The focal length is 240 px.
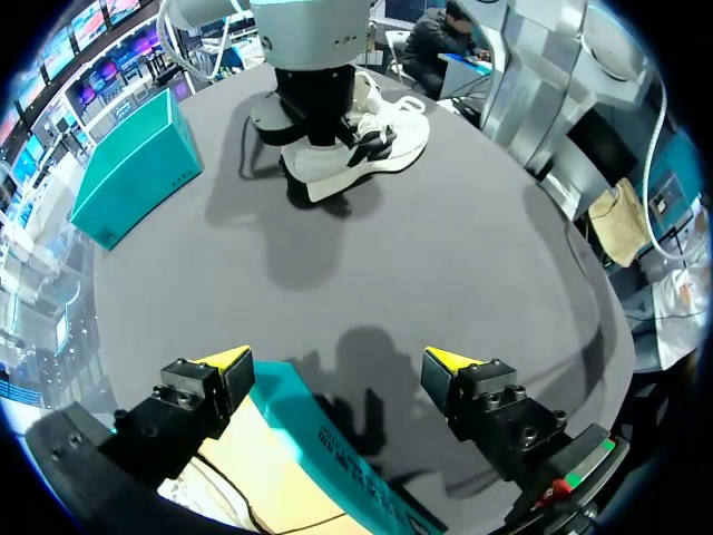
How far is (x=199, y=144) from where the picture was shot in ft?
1.43

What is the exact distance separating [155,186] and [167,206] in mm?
52

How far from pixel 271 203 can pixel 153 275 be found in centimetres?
24.9

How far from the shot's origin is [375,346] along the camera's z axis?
270 mm

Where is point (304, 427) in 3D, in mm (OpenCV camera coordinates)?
(-34, 124, 149)

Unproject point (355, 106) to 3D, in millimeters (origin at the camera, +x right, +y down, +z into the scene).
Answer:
(10, -243, 297)

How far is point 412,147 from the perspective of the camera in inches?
13.99

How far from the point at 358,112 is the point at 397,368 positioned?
1.177 feet

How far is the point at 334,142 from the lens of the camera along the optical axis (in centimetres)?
28.9

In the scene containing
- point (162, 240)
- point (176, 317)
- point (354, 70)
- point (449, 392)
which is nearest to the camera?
point (449, 392)

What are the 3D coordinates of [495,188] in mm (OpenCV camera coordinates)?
(280, -150, 372)

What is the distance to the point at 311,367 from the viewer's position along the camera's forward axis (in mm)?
260

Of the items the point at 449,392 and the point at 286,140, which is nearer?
the point at 449,392

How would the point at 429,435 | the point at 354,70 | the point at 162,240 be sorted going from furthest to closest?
the point at 162,240 > the point at 429,435 > the point at 354,70

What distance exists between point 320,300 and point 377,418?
0.535 ft

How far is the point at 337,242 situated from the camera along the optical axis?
32.5cm

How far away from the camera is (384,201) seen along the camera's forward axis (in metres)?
0.35

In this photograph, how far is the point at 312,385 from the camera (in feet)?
0.82

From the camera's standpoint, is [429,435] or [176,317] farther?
[176,317]

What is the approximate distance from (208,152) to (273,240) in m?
0.32

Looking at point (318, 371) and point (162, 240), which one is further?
point (162, 240)

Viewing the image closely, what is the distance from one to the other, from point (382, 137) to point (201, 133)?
0.49 m

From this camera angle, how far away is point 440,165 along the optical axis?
0.39m
